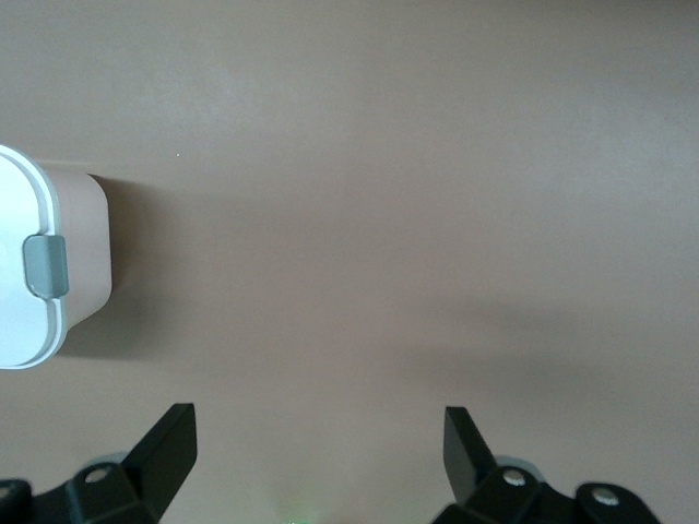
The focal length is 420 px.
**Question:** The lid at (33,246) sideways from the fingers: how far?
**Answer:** left: 30.3 centimeters

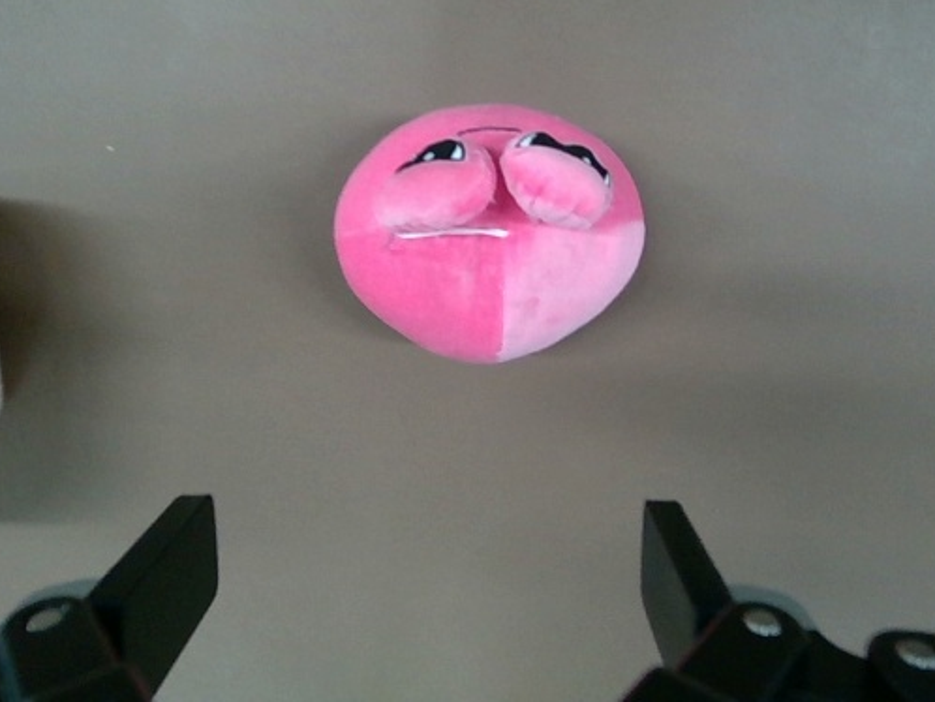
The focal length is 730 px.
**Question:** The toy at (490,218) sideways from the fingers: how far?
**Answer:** right: 1.6 centimeters

